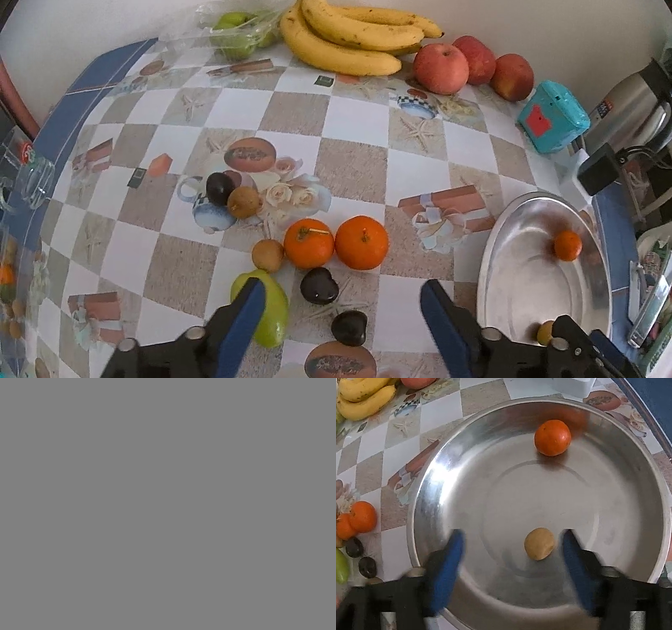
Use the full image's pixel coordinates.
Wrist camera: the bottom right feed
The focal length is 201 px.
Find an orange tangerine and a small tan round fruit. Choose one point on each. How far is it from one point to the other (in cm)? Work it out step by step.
Orange tangerine: pixel (551, 437), depth ≈ 17.9 cm
Small tan round fruit: pixel (539, 543), depth ≈ 15.3 cm
Gap in the image plane ≈ 9.1 cm
Depth gap = 17.9 - 15.3 = 2.6 cm
Distance = √(gap in the image plane² + depth gap²) = √(9.1² + 2.6²) = 9.5 cm
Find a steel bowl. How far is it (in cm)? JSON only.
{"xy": [626, 486], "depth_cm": 17.0}
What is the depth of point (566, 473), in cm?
19.4
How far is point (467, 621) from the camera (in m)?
0.127
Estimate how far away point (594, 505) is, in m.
0.176
